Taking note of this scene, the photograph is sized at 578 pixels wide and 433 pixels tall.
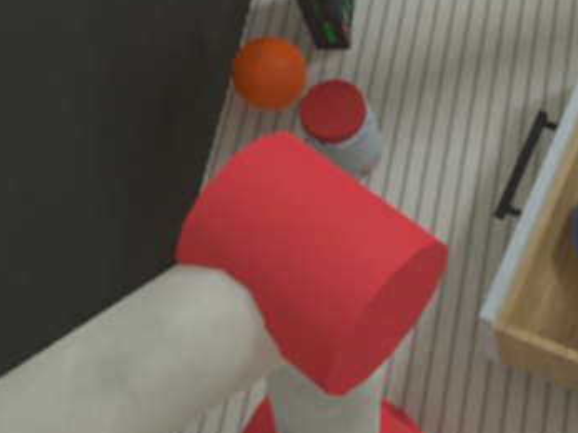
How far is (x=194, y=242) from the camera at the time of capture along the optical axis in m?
0.53

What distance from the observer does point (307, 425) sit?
2.166ft

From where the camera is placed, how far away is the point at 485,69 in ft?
3.52

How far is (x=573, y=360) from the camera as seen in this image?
808 millimetres

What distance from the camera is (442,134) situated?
41.59 inches

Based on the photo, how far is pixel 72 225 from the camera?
38.36 inches

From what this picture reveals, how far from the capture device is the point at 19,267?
898 millimetres

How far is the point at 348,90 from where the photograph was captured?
38.54 inches

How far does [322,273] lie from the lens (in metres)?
0.49
